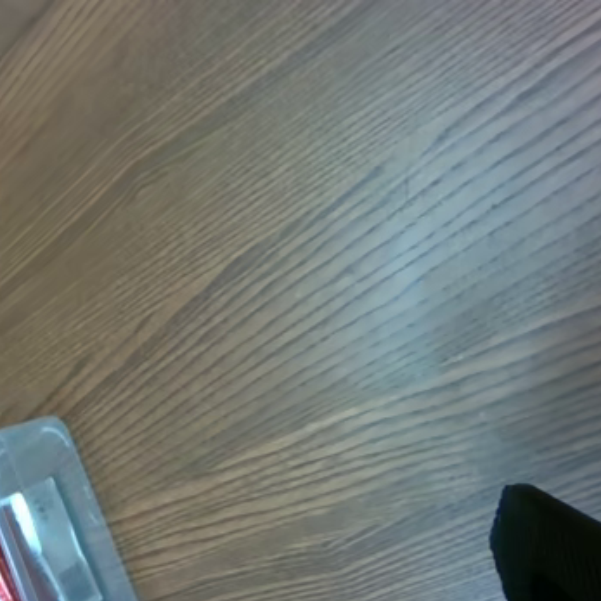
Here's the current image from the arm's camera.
Centering the tool tip on the container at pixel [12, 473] calls for a sideways translation of 14.9 cm left.
The forward distance from the fingertips along the gripper's axis to the container is 24.4 cm.
